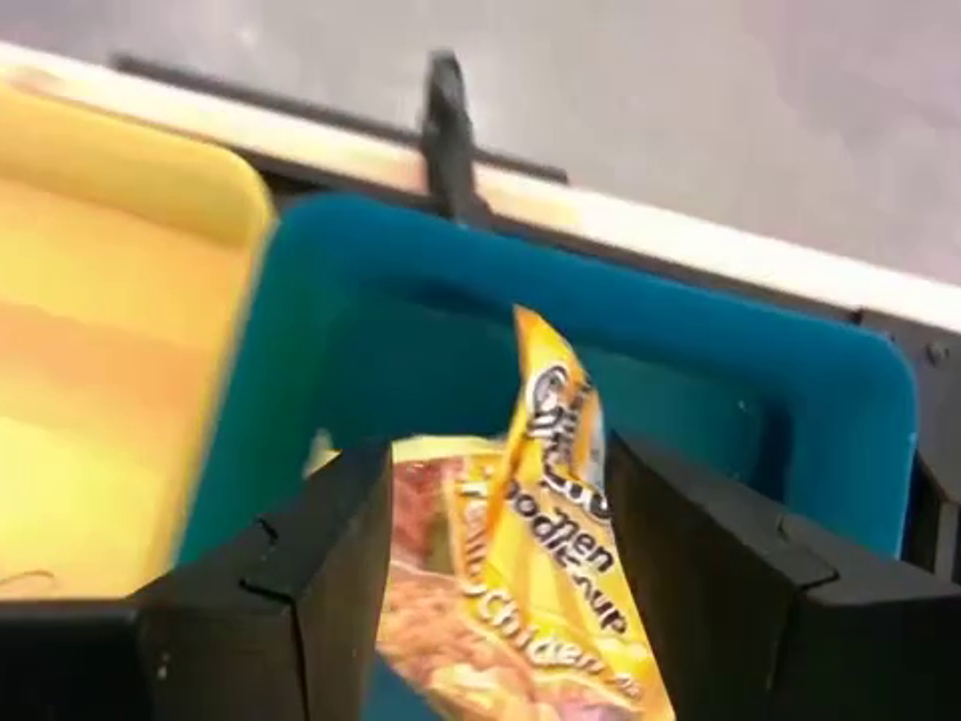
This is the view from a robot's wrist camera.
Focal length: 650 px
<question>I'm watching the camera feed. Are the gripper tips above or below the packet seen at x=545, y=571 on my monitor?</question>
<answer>The gripper tips appear above the packet seen at x=545, y=571 in the image.</answer>
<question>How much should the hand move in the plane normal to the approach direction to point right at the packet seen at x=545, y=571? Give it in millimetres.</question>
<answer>Go 15 mm right and 59 mm down.</answer>
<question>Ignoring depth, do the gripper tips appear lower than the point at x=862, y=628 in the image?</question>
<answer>No.</answer>
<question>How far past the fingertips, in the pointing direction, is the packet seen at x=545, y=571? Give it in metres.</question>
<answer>Roughly 0.046 m ahead of the tips.</answer>
